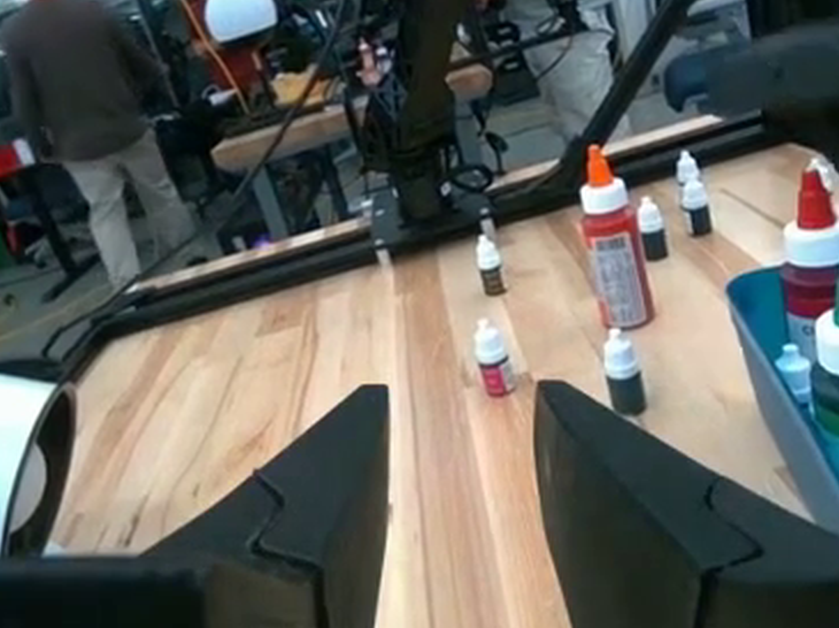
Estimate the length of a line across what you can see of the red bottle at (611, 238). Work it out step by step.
Physical size ≈ 12.3 cm
Opposite edges: (593, 145), (630, 328)
Size in the image = √((630 − 593)² + (328 − 145)²) = 187 px
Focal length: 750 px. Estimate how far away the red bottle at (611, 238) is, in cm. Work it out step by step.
Distance = focal length × physical size ÷ size in the image = 750 × 12.3 ÷ 187 = 49.3 cm
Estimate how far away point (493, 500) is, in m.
0.380
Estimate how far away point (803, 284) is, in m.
0.317
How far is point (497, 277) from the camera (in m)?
0.606
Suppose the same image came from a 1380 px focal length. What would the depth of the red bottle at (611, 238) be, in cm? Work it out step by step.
Distance = focal length × physical size ÷ size in the image = 1380 × 12.3 ÷ 187 = 90.8 cm
